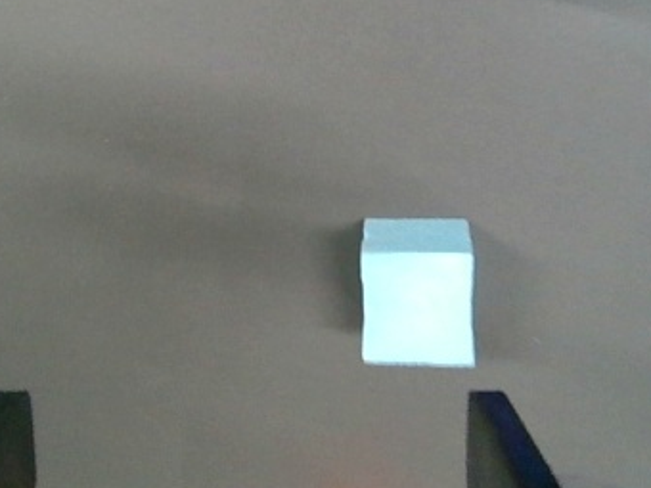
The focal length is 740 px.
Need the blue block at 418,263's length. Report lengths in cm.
8.2
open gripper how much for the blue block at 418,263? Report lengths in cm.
5.5
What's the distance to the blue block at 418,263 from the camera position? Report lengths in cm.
38.4
